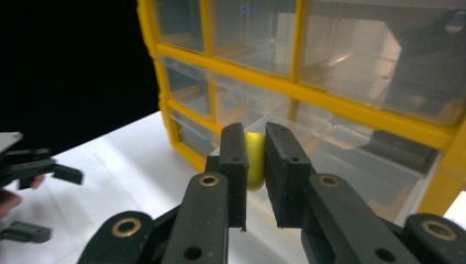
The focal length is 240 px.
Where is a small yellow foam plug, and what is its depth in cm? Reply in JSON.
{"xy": [254, 138], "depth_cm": 10.0}
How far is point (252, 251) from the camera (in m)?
0.311
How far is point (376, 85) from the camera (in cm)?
17.2
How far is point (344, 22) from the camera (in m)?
0.172
